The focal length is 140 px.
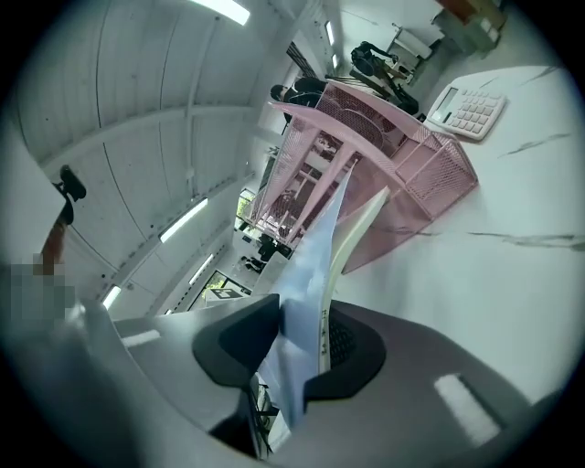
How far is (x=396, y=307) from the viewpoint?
15.3cm

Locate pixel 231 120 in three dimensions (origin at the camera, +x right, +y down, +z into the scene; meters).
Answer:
(-1.240, -2.131, 2.174)

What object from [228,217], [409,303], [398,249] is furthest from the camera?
[228,217]

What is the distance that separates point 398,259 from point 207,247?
15.152ft

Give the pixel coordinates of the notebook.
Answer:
(306, 274)

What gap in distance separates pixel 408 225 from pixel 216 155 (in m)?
3.259

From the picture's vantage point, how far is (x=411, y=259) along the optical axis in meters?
0.169

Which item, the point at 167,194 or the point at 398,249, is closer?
the point at 398,249

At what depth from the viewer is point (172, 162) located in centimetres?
156.8

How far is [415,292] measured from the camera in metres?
0.138

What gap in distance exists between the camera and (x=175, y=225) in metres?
1.849

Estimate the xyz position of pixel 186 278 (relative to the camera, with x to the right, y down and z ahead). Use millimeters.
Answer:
(-3167, 1469, 3335)

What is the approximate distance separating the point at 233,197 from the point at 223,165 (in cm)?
117.7

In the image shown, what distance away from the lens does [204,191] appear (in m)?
2.715

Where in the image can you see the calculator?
[471, 110]

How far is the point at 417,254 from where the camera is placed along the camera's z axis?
16.4 cm

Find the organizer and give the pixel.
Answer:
(366, 164)

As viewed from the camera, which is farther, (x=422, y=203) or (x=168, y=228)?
(x=168, y=228)

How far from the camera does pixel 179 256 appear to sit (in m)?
2.843

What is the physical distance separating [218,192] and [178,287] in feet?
9.675
